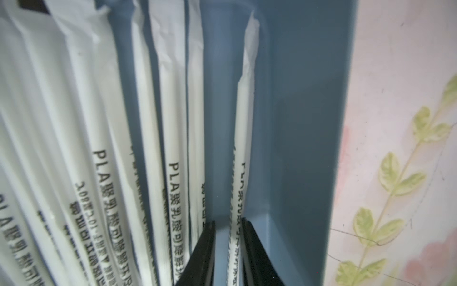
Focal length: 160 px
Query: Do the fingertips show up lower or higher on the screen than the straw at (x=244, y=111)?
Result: In the photo, the fingertips appear lower than the straw at (x=244, y=111).
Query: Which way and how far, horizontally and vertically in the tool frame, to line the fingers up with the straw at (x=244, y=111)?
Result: To line the gripper up with the straw at (x=244, y=111) in its own frame, it should move 0.9 cm right and 6.3 cm up.
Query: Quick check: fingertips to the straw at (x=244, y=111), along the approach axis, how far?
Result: The along-axis distance from the fingertips to the straw at (x=244, y=111) works out to 2.0 cm.
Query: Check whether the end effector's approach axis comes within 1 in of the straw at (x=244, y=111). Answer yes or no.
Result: No
